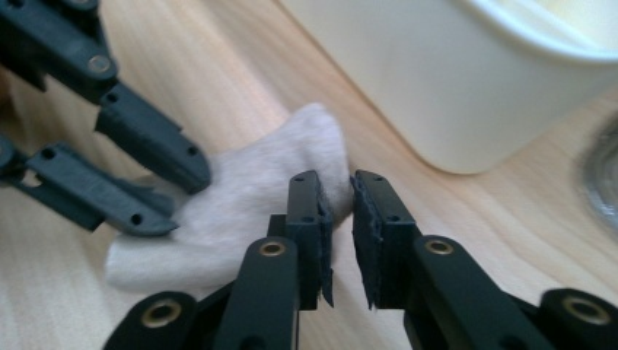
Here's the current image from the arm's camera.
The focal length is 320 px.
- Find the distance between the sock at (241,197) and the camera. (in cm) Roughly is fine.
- 9 cm
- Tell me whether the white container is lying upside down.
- No, its open side faces up.
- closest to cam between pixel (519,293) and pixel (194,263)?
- pixel (194,263)
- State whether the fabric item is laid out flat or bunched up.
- The fabric item is bunched up.
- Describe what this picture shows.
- Two black robot grippers are at a light wood-grain surface with a crumpled pale grey fabric item, beside a white plastic container and part of a clear object at the right edge.
